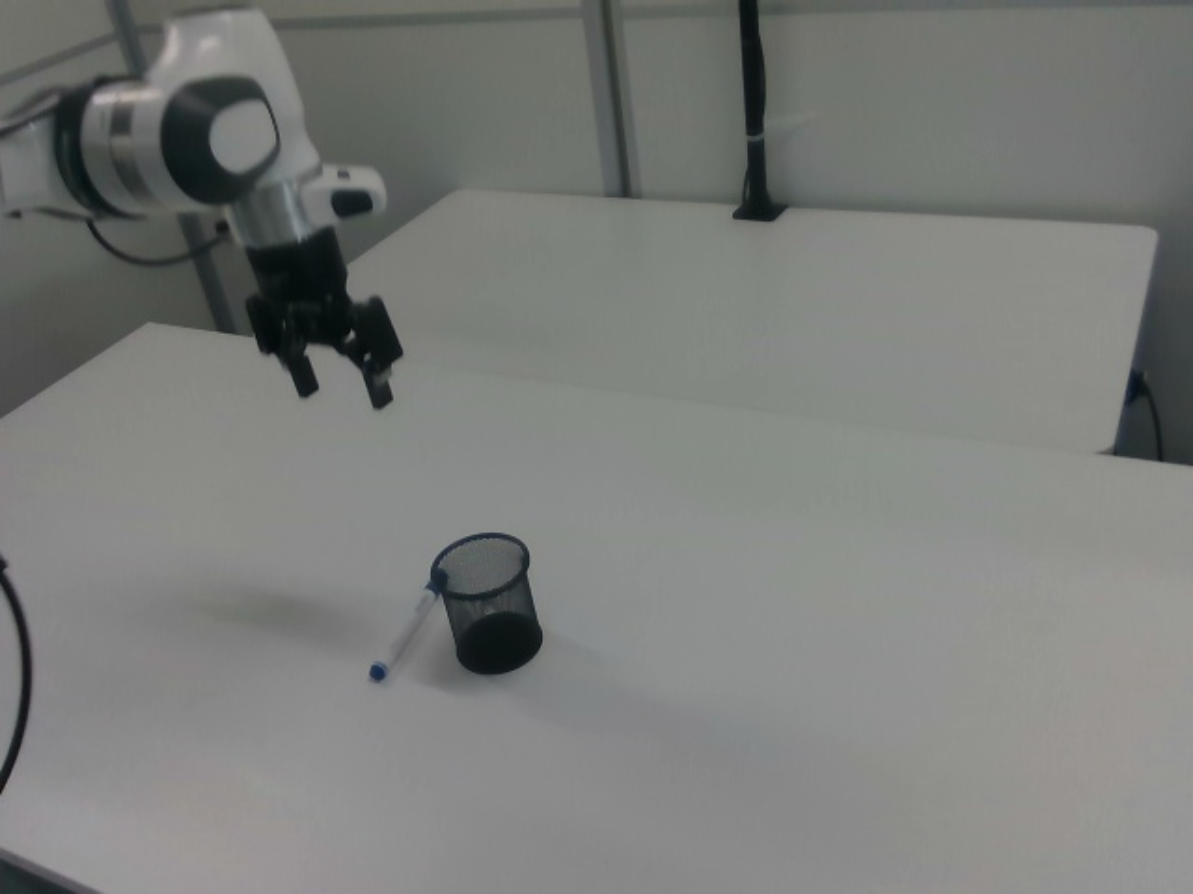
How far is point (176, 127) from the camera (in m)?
0.781
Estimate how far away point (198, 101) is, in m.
0.791
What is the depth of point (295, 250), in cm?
93.1
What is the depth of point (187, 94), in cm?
79.0
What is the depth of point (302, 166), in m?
0.904
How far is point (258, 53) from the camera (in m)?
0.853
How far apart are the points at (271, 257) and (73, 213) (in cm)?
15.0
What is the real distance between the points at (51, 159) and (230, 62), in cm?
14.5
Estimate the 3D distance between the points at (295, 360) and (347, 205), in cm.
18.1
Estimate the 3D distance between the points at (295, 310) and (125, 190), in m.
0.202
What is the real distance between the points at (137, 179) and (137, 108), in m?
0.048
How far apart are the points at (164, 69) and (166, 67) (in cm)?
0.2
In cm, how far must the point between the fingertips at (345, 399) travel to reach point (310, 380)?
4.5
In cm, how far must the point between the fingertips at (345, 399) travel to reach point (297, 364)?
5.6
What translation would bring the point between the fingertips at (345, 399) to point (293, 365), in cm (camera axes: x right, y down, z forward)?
-4.8, -3.1, -0.2
